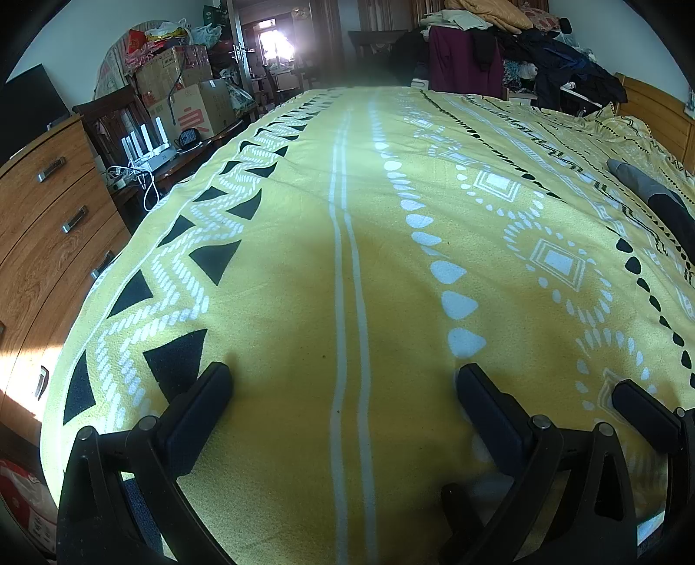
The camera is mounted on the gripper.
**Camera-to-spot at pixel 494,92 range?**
42.8 inches

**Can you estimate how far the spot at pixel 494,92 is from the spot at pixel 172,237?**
70.5 inches

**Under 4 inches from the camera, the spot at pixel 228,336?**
No

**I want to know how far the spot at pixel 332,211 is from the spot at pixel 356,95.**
31.8 inches

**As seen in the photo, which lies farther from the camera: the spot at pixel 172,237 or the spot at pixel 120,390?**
The spot at pixel 172,237

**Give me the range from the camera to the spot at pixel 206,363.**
4.8 inches

